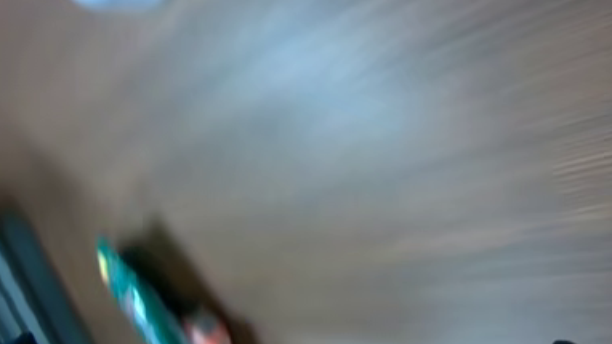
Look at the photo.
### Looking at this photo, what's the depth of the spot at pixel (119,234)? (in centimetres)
52.6 cm

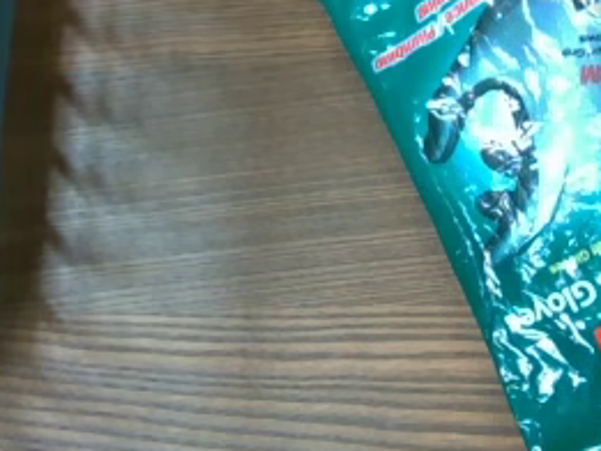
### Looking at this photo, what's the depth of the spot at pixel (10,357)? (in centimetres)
36.9 cm

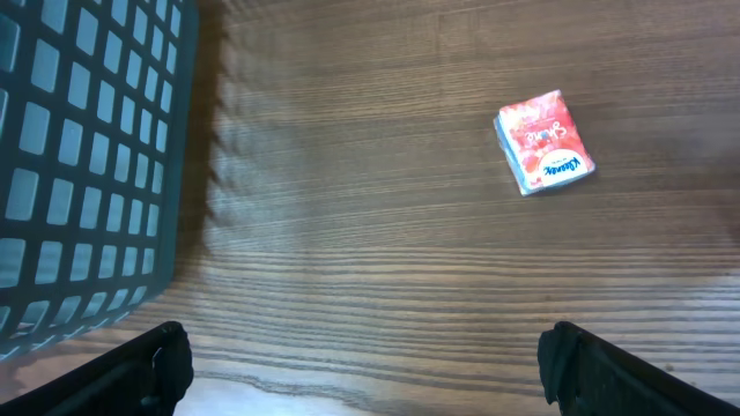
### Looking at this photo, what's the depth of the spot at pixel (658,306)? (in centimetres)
29.6 cm

